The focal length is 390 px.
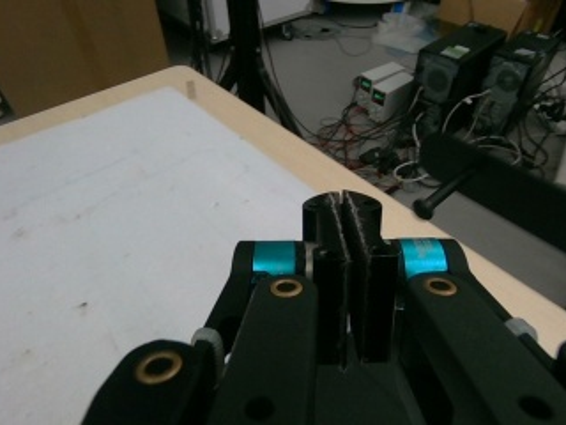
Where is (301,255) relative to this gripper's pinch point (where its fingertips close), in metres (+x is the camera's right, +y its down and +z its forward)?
(-0.009, 0.004, -0.023)

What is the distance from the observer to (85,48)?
169.8 centimetres

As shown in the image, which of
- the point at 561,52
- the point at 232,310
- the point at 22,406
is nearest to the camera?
the point at 232,310

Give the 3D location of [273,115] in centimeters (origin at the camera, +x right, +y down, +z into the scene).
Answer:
(-3.8, -40.4, 161.7)

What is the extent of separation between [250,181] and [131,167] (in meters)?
0.147

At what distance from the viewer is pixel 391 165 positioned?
4.780 feet

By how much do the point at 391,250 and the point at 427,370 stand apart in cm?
2.4

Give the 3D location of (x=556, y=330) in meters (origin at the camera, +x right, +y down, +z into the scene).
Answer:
(0.233, 0.101, 0.316)

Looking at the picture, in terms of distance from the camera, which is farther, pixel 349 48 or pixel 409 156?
pixel 349 48

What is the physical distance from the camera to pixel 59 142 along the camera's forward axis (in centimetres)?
50.6

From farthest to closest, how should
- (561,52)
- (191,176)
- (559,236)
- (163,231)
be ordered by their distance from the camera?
1. (561,52)
2. (191,176)
3. (163,231)
4. (559,236)

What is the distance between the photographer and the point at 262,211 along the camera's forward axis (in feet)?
1.333

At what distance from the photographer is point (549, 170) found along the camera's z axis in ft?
4.599

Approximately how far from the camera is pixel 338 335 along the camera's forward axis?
0.084 metres

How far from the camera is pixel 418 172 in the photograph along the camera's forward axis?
4.650 feet

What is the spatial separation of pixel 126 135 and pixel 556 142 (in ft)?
5.483

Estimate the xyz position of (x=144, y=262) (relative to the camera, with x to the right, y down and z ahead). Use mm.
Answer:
(-129, 47, 365)

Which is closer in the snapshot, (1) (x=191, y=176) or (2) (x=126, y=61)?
(1) (x=191, y=176)

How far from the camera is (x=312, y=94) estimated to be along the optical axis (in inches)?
73.29

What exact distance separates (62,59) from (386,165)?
1439 millimetres

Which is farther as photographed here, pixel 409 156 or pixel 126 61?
pixel 126 61

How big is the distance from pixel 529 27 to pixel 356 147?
1.285m

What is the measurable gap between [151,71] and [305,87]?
2.497 ft

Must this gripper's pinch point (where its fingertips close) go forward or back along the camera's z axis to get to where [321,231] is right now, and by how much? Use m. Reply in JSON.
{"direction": "back", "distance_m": 0.019}

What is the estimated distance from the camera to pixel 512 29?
6.258 ft

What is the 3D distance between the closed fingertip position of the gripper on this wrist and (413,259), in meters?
0.033

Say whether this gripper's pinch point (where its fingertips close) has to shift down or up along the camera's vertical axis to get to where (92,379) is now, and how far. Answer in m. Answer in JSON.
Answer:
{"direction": "down", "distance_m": 0.118}
